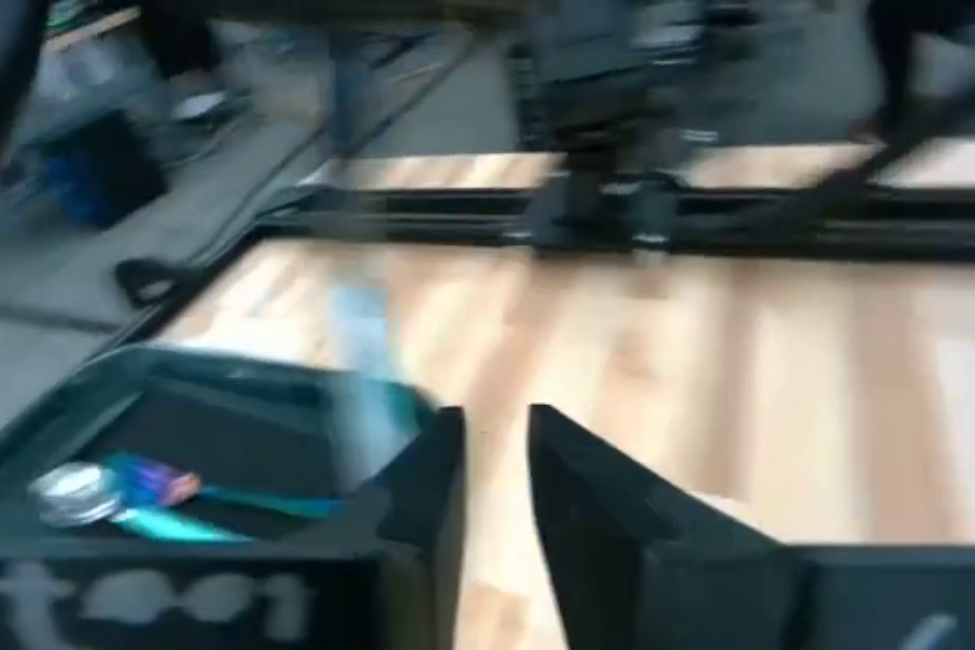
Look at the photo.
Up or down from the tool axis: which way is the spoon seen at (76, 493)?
down
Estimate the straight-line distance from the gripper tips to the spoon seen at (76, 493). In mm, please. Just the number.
362
